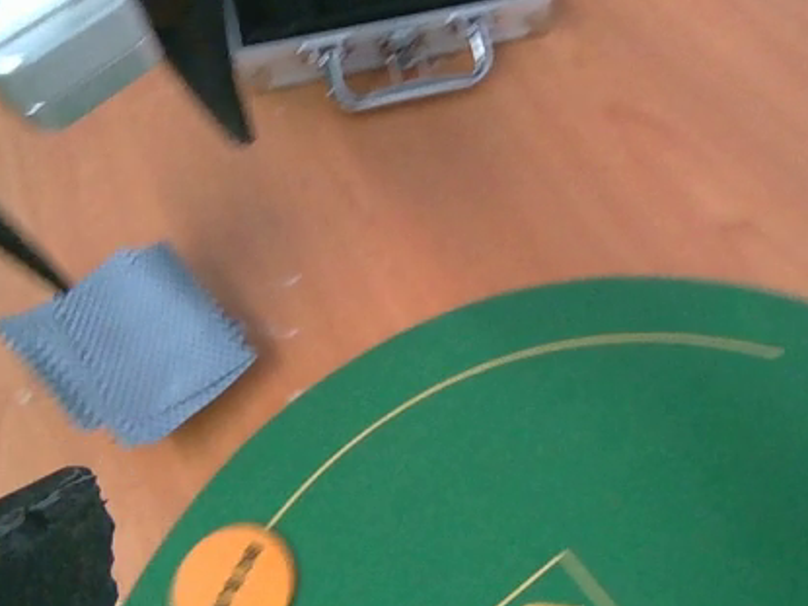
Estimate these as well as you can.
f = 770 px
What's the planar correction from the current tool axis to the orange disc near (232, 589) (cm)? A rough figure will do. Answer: Left: 10 centimetres and down: 19 centimetres.
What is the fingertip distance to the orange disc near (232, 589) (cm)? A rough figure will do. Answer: 26 centimetres.
